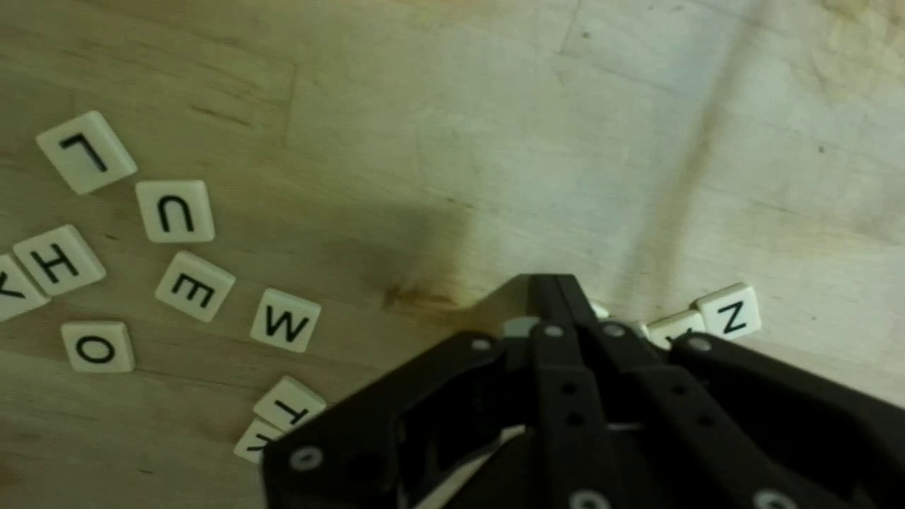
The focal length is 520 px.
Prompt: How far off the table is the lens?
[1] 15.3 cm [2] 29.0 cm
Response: [1] 15.3 cm

